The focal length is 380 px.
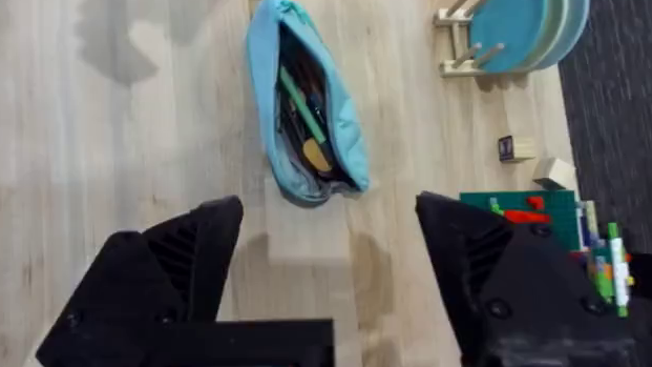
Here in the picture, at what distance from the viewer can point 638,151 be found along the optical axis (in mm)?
1520

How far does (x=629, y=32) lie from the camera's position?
1564mm

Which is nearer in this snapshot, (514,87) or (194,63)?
(194,63)

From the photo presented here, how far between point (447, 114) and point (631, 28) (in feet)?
5.386

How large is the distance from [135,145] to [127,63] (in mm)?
94

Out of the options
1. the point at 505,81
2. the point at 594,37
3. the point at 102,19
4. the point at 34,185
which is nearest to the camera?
the point at 34,185

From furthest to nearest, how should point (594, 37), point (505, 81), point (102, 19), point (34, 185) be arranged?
point (594, 37), point (505, 81), point (102, 19), point (34, 185)

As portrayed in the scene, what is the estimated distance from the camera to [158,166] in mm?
425

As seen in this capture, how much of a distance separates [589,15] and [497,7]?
1484mm

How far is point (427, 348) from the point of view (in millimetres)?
452

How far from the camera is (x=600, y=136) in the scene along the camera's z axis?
58.93 inches

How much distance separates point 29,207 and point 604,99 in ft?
6.040

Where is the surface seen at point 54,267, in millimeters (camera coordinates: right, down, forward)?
(-282, 87, 400)

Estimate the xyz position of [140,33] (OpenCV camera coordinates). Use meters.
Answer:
(-0.212, -0.172, 0.435)

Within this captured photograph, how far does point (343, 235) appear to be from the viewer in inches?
17.68

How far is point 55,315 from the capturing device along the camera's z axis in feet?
1.298

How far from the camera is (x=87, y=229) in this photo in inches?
16.06

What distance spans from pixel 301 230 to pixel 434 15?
0.322 metres

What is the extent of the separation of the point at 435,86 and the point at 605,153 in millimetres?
1385

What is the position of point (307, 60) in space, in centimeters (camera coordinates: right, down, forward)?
(-2.1, -13.5, 41.8)

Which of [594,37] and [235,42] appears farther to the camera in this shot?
[594,37]

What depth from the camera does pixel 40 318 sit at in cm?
39.3

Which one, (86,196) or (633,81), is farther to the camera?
(633,81)
